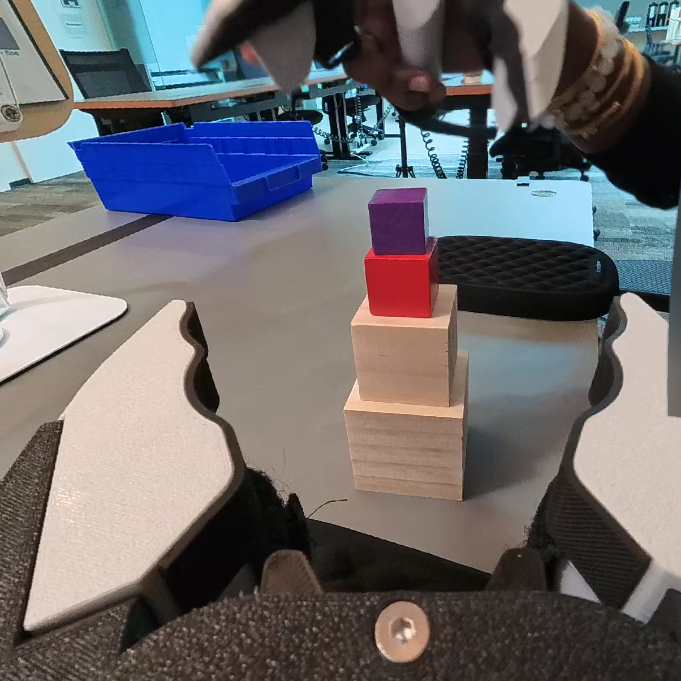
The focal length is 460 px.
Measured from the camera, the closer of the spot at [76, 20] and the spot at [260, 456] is the spot at [260, 456].
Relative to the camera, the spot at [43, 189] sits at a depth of 4.491 meters.
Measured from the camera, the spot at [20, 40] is 0.381 meters away.
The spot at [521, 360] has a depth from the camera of 0.288 meters.
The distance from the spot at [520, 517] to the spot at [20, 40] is 0.486 meters.
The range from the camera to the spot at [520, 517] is 0.195 meters.
